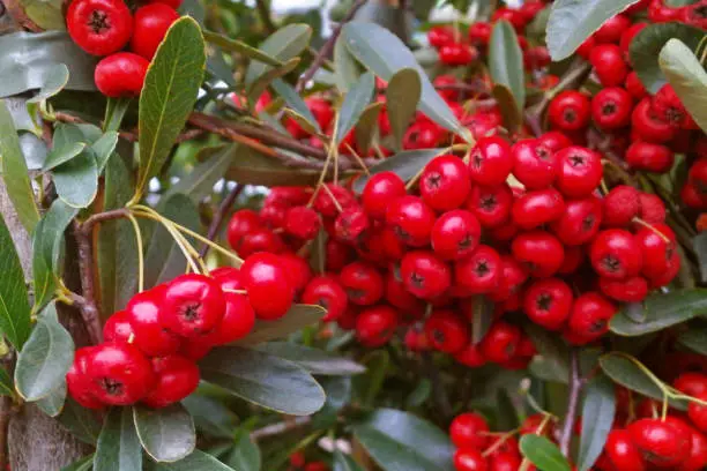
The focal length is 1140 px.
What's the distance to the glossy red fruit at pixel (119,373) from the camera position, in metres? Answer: 0.124 metres
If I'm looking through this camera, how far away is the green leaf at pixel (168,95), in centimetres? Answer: 13.1 centimetres
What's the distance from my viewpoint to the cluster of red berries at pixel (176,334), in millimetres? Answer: 125 millimetres
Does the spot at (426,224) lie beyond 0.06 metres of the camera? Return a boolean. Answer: true
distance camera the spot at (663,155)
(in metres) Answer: 0.157 metres
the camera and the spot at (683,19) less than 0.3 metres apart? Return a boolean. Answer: true
